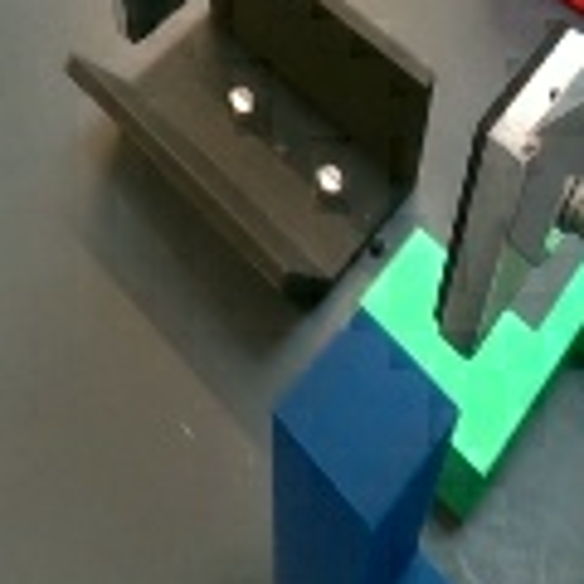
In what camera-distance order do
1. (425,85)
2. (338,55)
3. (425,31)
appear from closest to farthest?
(425,85) < (338,55) < (425,31)

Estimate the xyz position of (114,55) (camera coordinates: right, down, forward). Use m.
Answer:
(-0.085, -0.085, 0.359)

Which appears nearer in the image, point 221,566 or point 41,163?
point 221,566

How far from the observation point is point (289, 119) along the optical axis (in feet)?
1.10

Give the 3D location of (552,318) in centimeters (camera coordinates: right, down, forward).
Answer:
(8.9, 0.7, 26.4)

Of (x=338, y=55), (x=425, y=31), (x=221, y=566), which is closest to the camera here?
(x=221, y=566)

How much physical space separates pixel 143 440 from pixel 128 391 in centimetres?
1.7

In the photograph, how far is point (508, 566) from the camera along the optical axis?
0.846 ft

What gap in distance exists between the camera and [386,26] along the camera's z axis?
1.210 ft

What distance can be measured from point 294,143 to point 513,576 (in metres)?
0.16

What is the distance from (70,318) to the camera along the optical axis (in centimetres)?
29.7

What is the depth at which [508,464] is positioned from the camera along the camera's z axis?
0.896 ft

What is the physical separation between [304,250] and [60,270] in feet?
0.33

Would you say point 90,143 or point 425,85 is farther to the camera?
point 90,143

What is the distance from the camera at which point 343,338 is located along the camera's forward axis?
0.582 ft

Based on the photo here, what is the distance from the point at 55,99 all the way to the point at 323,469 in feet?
0.77

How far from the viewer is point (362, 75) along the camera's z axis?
308 mm

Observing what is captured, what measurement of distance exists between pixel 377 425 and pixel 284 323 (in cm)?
13.1

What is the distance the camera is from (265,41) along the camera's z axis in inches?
13.41

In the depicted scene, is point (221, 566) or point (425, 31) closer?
point (221, 566)

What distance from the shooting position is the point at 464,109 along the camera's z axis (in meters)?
0.35

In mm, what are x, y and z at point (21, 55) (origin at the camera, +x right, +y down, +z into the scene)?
(-130, -85, 358)

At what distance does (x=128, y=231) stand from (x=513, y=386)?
159mm
